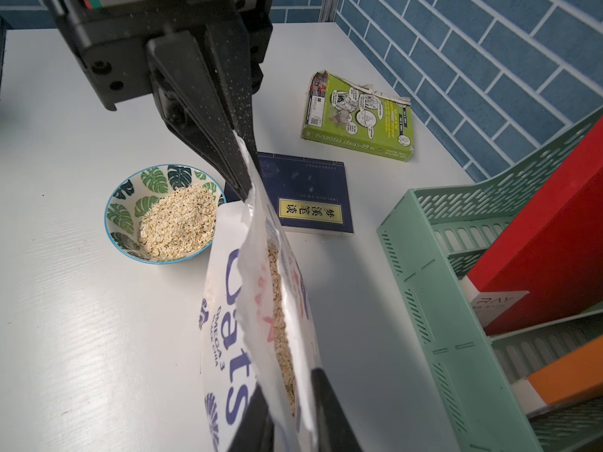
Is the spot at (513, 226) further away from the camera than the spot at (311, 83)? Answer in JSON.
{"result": false}
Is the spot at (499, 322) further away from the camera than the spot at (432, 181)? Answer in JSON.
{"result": false}
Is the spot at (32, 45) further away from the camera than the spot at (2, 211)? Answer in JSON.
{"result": true}
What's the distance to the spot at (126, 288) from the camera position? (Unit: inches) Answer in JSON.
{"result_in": 10.8}
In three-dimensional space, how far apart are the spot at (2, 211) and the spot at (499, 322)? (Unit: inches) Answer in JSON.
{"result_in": 23.4}
